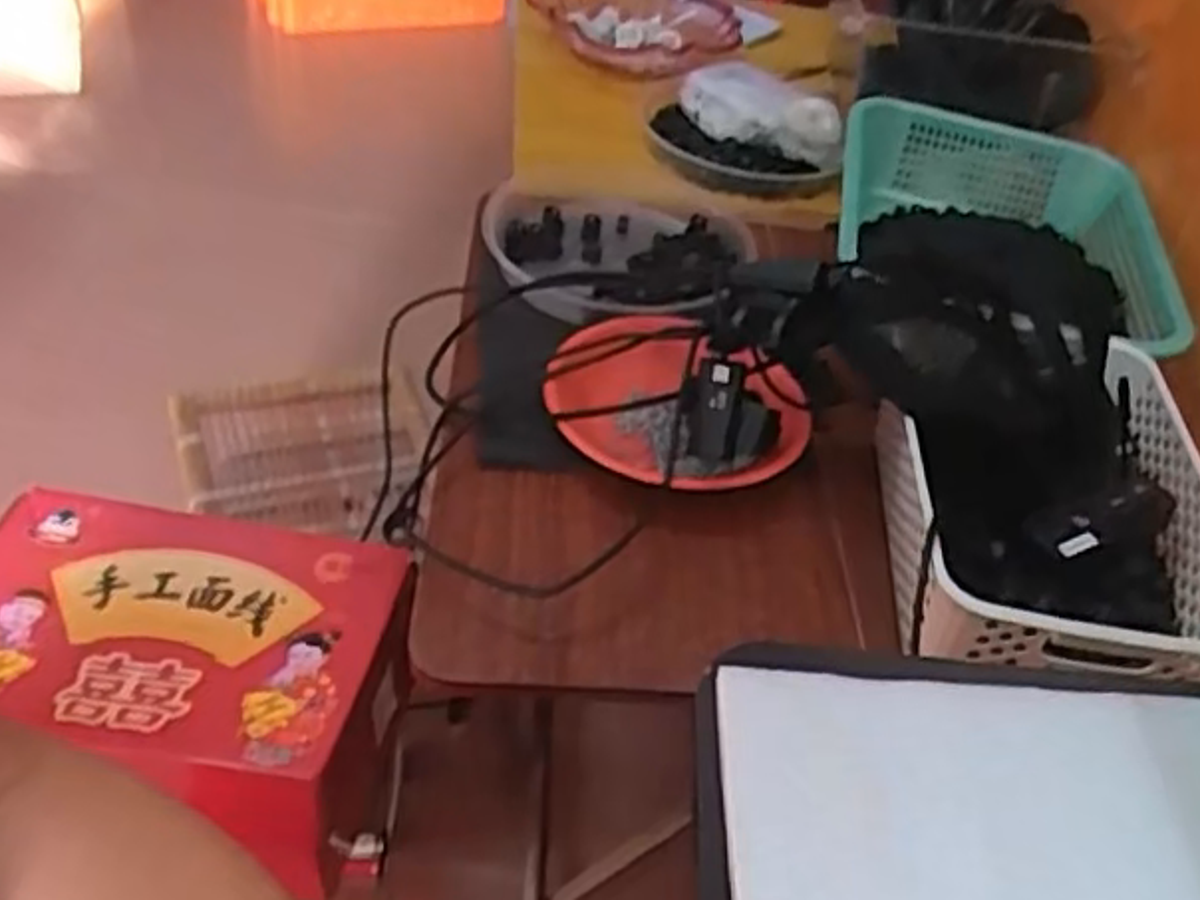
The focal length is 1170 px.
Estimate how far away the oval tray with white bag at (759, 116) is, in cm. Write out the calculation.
Opposite edges: (681, 85), (842, 151)
Physical span ≈ 18.8 cm
Span in the image = √((842 - 681)² + (151 - 85)²) = 174 px
Distance = focal length · physical span / span in the image = 1170 · 18.8 / 174 = 126.4 cm
